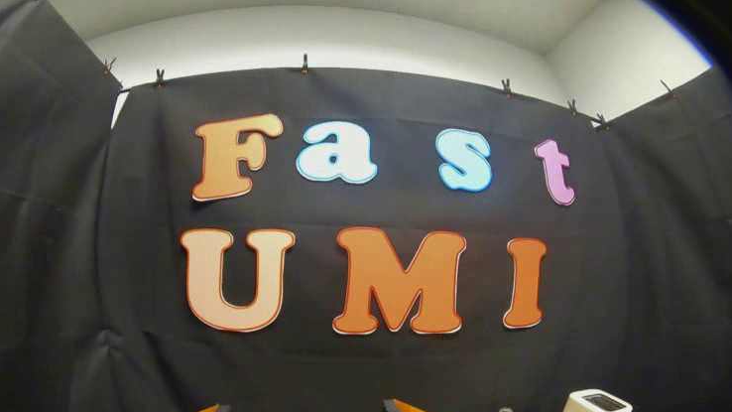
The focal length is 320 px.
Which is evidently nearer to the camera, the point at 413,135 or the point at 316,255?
the point at 316,255

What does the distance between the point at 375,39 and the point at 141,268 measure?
1.36m

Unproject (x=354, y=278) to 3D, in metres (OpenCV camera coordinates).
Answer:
(-0.026, 0.204, 0.772)

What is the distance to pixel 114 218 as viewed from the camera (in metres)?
0.71

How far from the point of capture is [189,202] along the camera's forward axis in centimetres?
80.1

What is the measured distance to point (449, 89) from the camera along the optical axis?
1075 mm

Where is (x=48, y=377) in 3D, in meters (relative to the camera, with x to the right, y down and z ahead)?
(-0.659, 0.377, 0.306)

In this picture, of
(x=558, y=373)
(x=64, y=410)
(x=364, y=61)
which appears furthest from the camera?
(x=364, y=61)

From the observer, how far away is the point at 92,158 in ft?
2.24

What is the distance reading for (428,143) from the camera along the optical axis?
96.0cm

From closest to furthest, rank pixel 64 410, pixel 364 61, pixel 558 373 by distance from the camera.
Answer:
pixel 64 410 → pixel 558 373 → pixel 364 61

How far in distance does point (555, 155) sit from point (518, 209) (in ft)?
1.20

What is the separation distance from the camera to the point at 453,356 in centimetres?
75.1

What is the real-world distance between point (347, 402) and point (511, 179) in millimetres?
896

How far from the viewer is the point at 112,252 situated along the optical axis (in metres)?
0.68

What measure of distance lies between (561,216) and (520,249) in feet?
0.85

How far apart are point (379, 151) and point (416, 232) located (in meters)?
0.29

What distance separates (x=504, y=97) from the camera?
1108mm

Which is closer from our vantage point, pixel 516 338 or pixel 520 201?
pixel 516 338

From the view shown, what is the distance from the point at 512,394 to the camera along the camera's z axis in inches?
29.10

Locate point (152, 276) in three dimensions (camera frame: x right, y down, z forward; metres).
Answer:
(-0.587, 0.202, 0.711)

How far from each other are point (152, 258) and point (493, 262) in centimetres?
97.6
